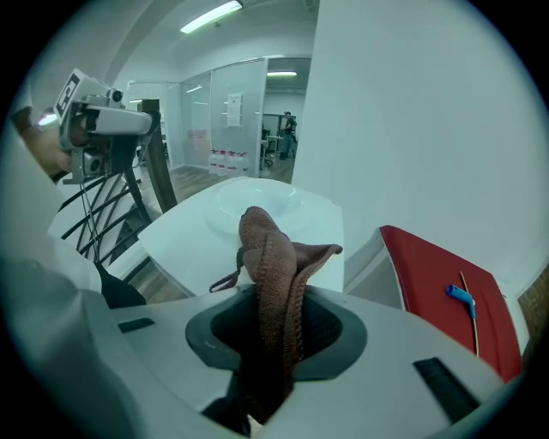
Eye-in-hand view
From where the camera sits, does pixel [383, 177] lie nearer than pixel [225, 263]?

No.

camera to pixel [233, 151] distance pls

Approximately 2569 millimetres.

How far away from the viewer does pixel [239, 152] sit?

Approximately 2533 millimetres.

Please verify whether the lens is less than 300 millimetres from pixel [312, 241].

Yes.

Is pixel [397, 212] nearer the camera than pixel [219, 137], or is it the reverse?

Pixel [397, 212].

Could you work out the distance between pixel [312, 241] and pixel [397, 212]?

Approximately 435 millimetres.

